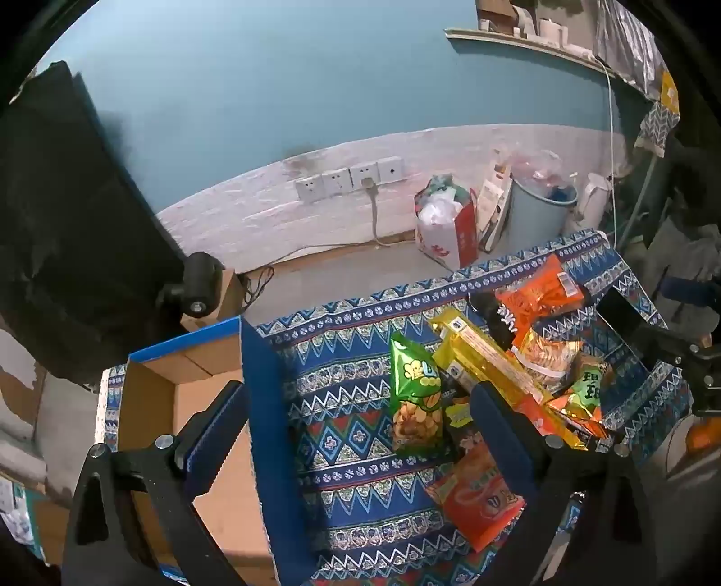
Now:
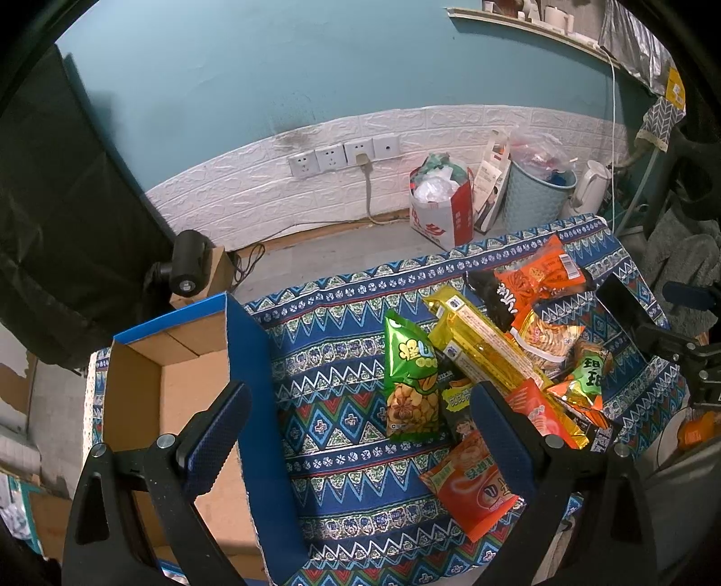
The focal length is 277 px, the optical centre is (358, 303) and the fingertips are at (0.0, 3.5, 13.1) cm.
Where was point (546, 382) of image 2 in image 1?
[547, 396]
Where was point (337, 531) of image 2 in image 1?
[345, 542]
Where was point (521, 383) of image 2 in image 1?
[520, 399]
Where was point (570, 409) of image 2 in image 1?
[570, 422]
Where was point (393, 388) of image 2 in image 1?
[398, 406]
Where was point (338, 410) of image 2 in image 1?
[347, 428]
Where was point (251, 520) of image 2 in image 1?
[264, 529]
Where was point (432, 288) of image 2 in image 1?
[436, 310]
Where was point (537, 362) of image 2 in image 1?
[537, 377]
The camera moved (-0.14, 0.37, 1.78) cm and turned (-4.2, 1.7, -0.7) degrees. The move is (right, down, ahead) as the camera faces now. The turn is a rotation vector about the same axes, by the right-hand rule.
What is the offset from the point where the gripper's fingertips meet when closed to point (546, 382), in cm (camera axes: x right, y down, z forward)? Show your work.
In image 1: (547, 396)
Lens distortion: too large to triangulate
Depth by eye ≈ 24.6 cm
Right of the camera ≈ 20.9 cm
Down from the camera ≈ 8.8 cm
Offset = (right, down, depth) − fingertips = (20.9, 8.8, 24.6) − (0.0, 3.5, 13.1) = (20.9, 5.3, 11.5) cm
Between the fingers? no
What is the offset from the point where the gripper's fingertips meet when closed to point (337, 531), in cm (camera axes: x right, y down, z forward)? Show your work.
In image 1: (345, 542)
Lens distortion: too large to triangulate
Depth by eye ≈ 21.3 cm
Right of the camera ≈ -2.2 cm
Down from the camera ≈ 23.6 cm
Offset = (right, down, depth) − fingertips = (-2.2, 23.6, 21.3) − (0.0, 3.5, 13.1) = (-2.2, 20.1, 8.2) cm
Between the fingers? no
